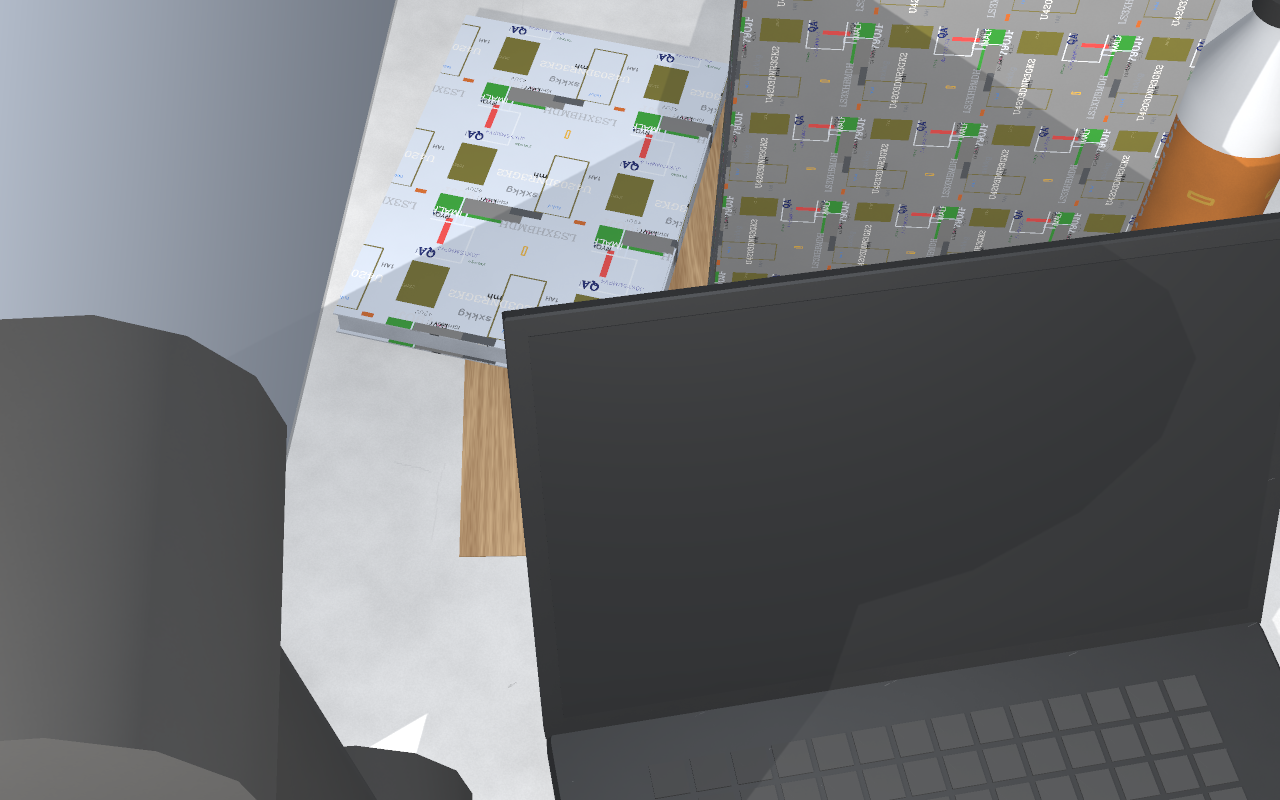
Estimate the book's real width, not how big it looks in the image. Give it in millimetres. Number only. 170
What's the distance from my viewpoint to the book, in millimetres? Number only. 975
